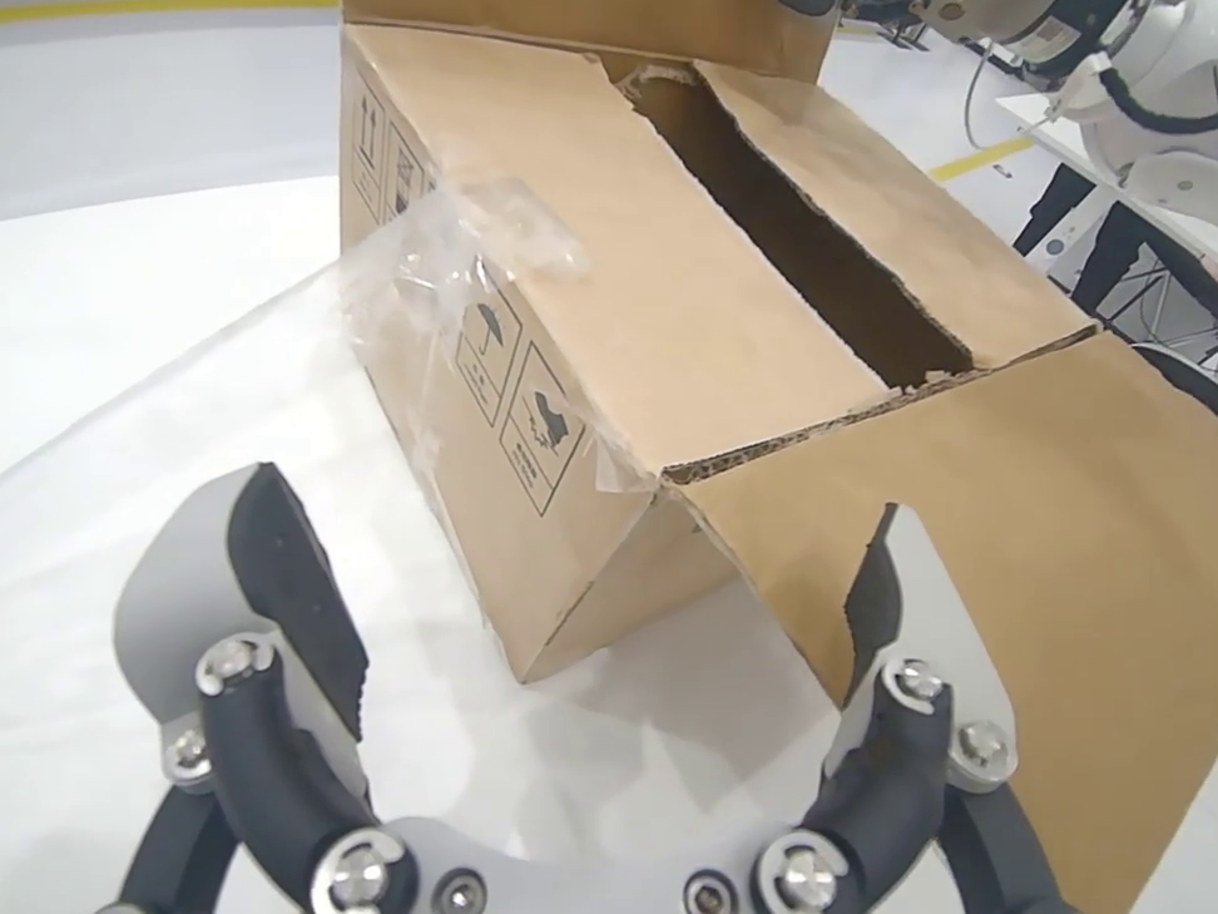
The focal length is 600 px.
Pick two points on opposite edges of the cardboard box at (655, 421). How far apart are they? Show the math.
Actual span ≈ 30.4 cm
Edges: (459, 552), (968, 214)
Apparent span = √((968 − 459)² + (552 − 214)²) = 611 px
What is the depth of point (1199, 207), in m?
0.29
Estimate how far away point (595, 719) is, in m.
0.27
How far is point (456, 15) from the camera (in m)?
0.25
